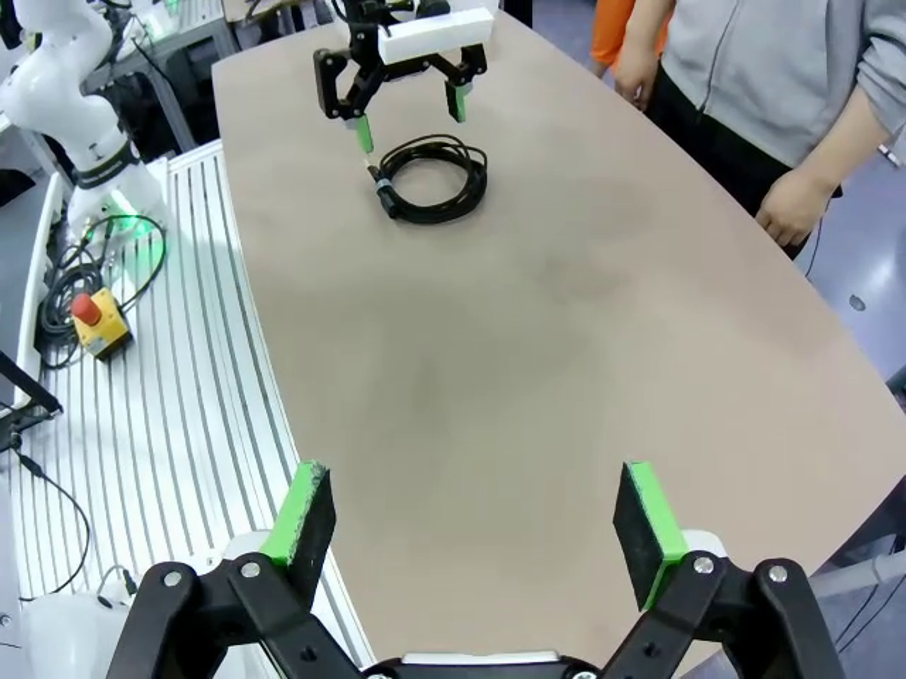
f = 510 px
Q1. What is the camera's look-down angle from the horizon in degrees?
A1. 58

